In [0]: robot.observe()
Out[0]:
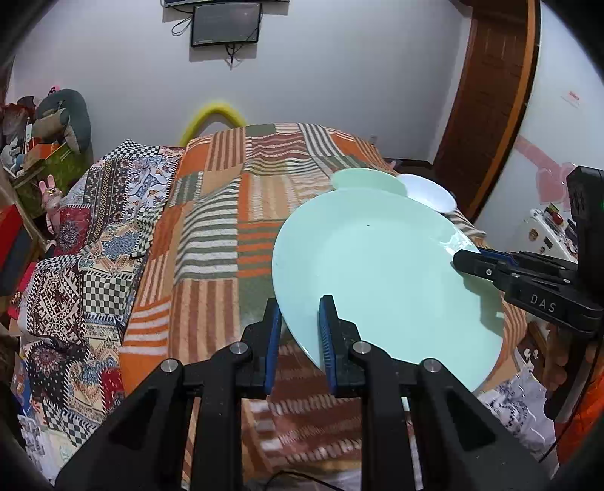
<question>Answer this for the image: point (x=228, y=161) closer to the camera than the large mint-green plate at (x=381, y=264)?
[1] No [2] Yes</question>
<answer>[1] No</answer>
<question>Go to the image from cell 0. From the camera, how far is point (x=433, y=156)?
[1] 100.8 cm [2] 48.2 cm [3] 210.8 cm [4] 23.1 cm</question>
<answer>[3] 210.8 cm</answer>
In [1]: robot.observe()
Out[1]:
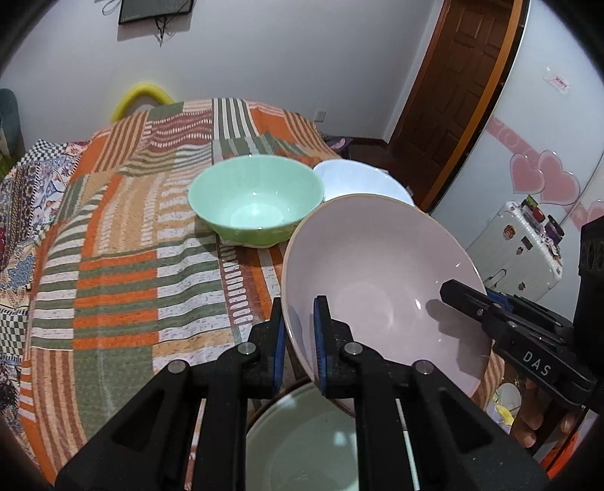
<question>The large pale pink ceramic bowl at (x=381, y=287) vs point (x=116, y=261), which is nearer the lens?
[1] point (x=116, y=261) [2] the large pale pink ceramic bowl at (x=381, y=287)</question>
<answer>[2] the large pale pink ceramic bowl at (x=381, y=287)</answer>
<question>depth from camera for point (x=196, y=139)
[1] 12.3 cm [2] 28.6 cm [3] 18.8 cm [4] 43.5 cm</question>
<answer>[4] 43.5 cm</answer>
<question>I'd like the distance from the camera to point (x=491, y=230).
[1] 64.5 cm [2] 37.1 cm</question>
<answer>[1] 64.5 cm</answer>
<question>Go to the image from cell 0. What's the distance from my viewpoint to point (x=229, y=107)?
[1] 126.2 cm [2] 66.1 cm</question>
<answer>[1] 126.2 cm</answer>
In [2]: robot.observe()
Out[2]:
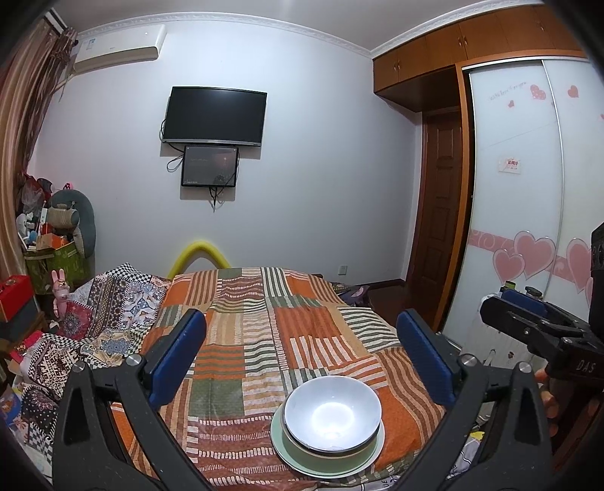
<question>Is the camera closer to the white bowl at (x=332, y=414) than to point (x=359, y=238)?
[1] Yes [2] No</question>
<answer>[1] Yes</answer>
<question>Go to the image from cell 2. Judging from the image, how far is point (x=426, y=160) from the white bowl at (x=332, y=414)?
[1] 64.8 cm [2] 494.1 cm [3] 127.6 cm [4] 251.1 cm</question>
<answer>[4] 251.1 cm</answer>
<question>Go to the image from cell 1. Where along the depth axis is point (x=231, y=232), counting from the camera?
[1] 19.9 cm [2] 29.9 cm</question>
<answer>[1] 19.9 cm</answer>
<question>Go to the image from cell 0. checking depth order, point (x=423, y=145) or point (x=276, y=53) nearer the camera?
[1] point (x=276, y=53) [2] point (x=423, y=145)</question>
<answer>[1] point (x=276, y=53)</answer>
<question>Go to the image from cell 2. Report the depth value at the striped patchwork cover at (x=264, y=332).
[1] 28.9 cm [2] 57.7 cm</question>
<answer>[2] 57.7 cm</answer>
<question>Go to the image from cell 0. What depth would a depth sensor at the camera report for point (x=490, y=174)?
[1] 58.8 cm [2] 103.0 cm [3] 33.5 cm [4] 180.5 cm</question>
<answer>[2] 103.0 cm</answer>
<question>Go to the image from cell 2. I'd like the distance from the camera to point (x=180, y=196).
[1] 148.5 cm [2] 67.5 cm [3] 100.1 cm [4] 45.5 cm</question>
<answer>[1] 148.5 cm</answer>
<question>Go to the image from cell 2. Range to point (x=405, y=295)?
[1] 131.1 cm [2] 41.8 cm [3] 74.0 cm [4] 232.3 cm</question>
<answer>[4] 232.3 cm</answer>
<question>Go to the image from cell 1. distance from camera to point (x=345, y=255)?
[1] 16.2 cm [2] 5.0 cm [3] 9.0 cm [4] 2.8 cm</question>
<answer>[1] 16.2 cm</answer>
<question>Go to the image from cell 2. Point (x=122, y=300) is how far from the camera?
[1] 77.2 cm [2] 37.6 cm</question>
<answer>[1] 77.2 cm</answer>
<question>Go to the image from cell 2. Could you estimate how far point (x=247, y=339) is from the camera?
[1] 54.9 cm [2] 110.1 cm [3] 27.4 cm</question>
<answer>[1] 54.9 cm</answer>
